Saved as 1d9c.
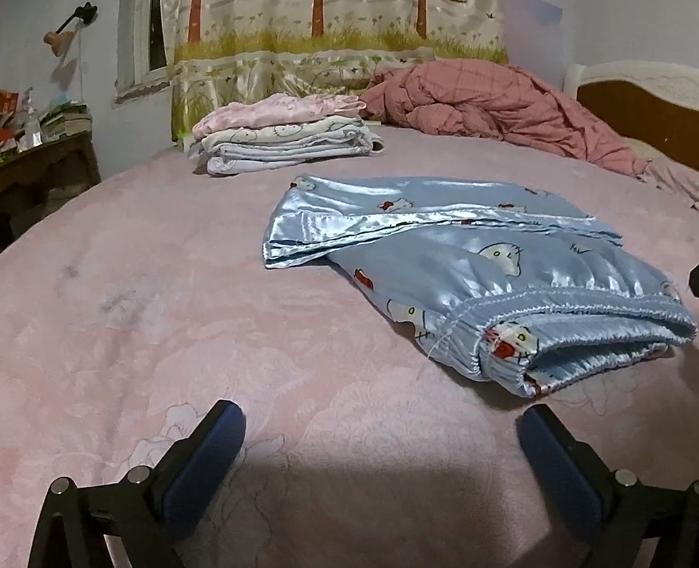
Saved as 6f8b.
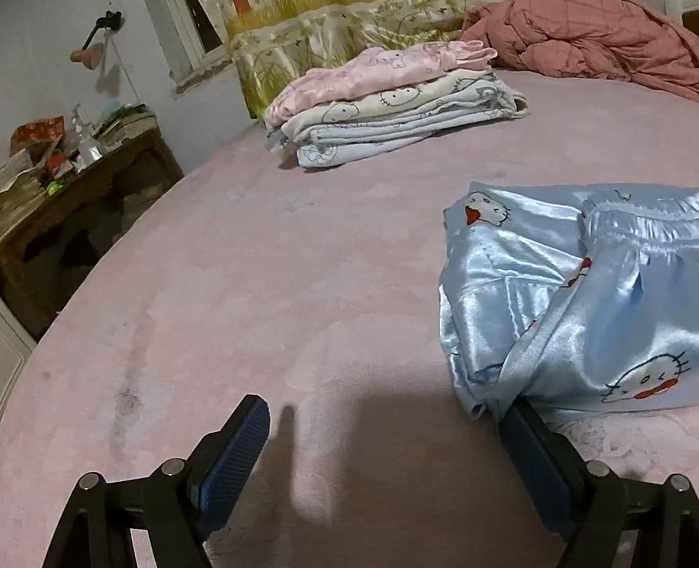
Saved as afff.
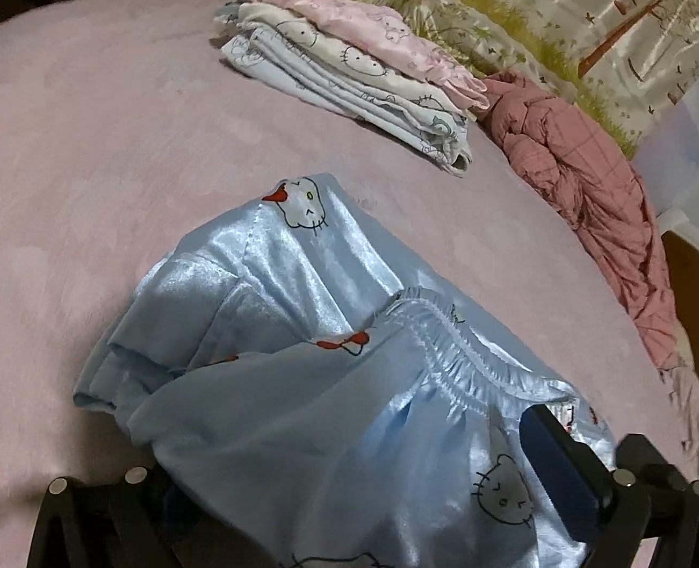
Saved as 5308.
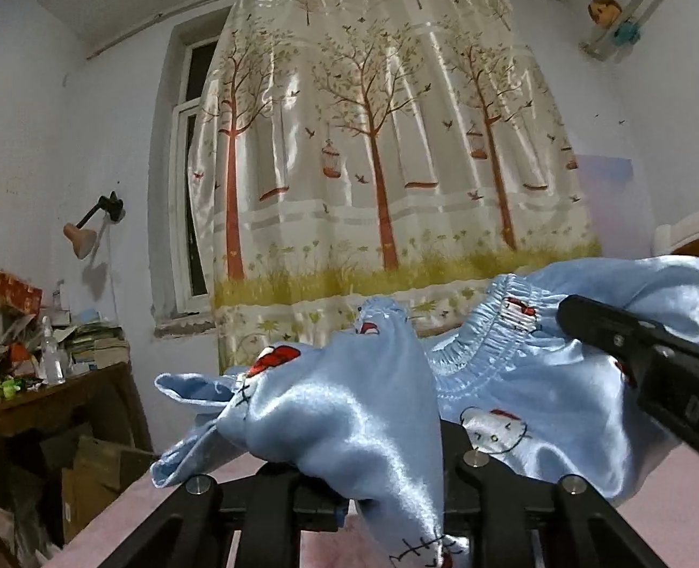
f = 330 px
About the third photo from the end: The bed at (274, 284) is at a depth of 21.6 cm.
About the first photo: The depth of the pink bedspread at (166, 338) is 14.6 cm.
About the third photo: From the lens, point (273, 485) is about 7.2 cm away.
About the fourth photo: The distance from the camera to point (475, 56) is 110.8 cm.
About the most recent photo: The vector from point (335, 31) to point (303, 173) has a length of 76.9 cm.
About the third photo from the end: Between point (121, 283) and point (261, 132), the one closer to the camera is point (121, 283).
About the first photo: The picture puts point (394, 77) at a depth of 97.1 cm.
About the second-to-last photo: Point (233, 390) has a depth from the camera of 8.1 cm.
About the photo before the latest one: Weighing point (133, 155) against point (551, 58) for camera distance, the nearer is point (133, 155).
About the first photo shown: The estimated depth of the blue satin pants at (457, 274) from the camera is 13.0 cm.
